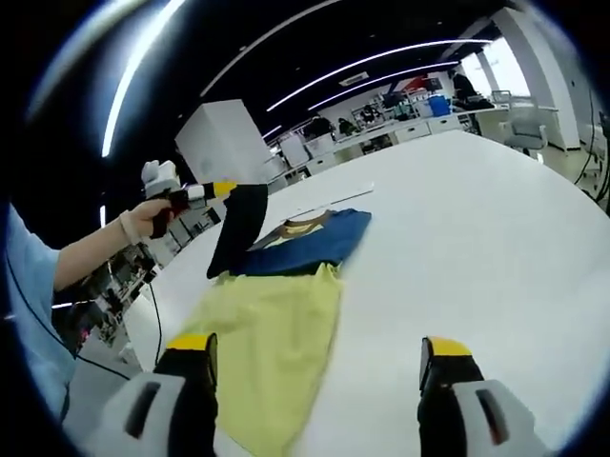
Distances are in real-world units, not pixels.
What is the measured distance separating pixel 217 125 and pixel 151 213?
9.702 ft

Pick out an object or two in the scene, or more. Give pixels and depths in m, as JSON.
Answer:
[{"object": "counter", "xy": [477, 248], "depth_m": 0.171}]

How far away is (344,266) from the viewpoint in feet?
0.896

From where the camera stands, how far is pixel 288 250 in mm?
385

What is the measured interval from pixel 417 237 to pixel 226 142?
120.41 inches

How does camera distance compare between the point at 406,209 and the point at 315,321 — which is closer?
the point at 315,321

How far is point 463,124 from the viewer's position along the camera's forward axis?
155.7 centimetres

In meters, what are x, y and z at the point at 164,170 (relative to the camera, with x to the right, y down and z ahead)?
(-0.283, -0.138, 0.278)

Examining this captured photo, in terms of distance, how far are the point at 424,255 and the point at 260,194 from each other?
12.43 inches

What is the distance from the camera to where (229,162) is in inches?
102.36

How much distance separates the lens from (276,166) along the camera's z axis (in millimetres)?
2599

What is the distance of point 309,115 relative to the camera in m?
5.479

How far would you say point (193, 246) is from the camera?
1.288 meters

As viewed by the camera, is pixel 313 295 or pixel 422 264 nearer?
pixel 422 264

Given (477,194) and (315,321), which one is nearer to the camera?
(315,321)

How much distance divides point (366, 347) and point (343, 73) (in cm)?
648.2

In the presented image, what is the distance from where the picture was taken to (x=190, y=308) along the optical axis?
401mm

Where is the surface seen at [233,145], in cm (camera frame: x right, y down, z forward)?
(-125.1, -150.2, 258.7)
